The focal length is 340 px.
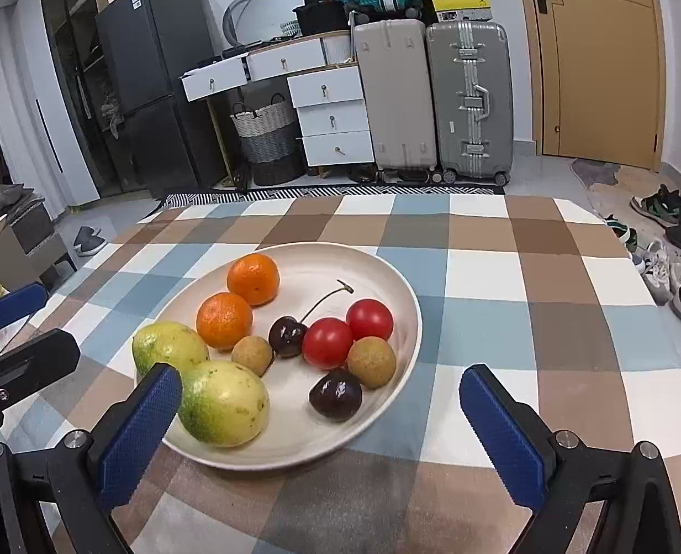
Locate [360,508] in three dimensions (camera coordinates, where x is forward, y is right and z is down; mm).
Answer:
(136, 11, 112)

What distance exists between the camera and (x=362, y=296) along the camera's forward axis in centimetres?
25.4

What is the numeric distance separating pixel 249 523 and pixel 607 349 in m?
0.239

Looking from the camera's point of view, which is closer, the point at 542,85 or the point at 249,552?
the point at 249,552

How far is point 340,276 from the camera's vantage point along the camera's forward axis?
0.273 meters

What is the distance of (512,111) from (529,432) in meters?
1.474

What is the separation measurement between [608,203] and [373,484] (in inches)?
62.87

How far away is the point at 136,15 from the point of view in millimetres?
1202

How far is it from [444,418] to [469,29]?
140.2cm

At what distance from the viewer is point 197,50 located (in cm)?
159.3

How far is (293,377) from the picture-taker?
206 millimetres

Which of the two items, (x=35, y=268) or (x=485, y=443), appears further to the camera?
(x=35, y=268)

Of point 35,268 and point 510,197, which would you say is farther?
point 35,268

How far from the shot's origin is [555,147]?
5.176ft

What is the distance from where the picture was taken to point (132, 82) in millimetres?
1517

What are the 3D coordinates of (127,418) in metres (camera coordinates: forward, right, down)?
(0.071, -0.056, 0.038)

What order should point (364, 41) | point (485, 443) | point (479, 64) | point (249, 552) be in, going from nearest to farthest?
point (485, 443)
point (249, 552)
point (479, 64)
point (364, 41)

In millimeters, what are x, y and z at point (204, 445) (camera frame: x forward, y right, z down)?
(163, -75, 96)

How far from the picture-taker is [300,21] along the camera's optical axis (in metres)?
1.233

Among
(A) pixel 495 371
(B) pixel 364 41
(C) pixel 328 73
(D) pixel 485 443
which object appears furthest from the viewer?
(C) pixel 328 73

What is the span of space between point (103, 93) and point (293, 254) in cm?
250.0

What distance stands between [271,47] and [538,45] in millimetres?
1389

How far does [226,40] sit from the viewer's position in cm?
166.1
